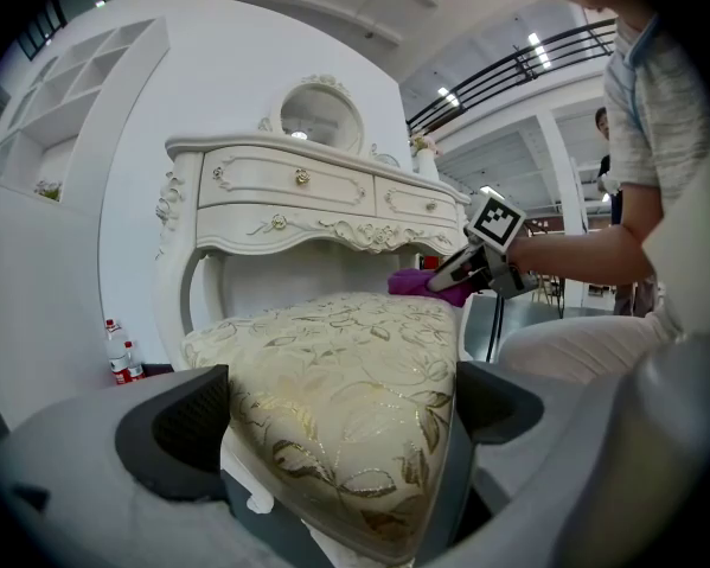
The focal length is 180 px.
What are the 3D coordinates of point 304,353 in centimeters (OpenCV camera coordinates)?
(-3.3, 4.6, 11.1)

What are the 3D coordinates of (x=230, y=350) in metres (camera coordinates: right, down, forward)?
(-0.093, 0.050, 0.113)

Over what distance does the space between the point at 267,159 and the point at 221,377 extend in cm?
37.3

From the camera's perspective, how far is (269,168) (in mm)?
291

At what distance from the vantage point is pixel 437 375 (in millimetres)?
93

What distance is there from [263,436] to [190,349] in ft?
0.402

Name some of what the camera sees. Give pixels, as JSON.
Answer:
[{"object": "oval mirror", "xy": [321, 110]}, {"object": "railed gallery", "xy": [537, 56]}]

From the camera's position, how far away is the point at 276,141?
0.283 m

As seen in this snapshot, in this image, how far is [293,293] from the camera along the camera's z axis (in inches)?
30.87

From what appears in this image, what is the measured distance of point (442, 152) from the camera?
2516mm

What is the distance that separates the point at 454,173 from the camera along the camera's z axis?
353.9 cm

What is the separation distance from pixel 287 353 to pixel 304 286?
0.724 metres

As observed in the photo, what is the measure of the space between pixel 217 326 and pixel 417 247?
1.834ft

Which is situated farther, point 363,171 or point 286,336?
point 363,171

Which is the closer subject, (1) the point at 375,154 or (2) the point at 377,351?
(2) the point at 377,351

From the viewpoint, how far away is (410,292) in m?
0.323

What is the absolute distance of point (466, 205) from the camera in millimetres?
648

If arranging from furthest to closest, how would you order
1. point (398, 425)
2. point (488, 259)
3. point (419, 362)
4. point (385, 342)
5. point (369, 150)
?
point (369, 150) → point (488, 259) → point (385, 342) → point (419, 362) → point (398, 425)
